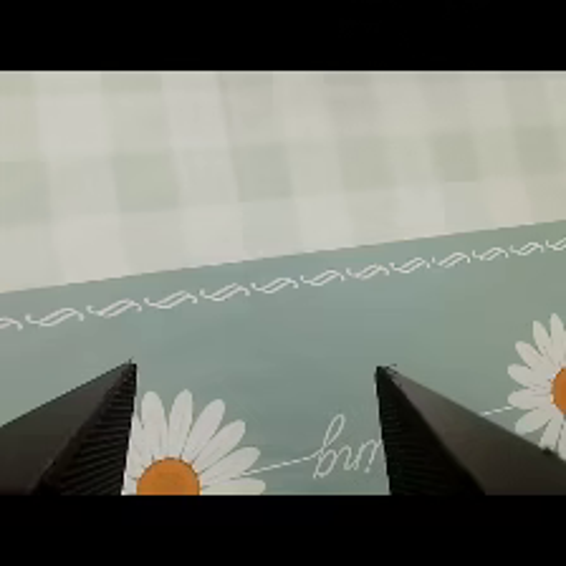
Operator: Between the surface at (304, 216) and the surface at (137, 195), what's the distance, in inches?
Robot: roughly 4.4in
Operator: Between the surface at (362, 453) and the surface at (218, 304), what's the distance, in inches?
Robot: roughly 5.4in
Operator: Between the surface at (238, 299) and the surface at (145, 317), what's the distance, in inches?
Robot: roughly 2.4in
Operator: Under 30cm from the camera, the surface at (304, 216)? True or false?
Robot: false
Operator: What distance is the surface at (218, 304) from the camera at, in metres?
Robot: It's roughly 0.389m from the lens.
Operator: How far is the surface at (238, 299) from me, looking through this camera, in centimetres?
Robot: It's 39.3cm away.
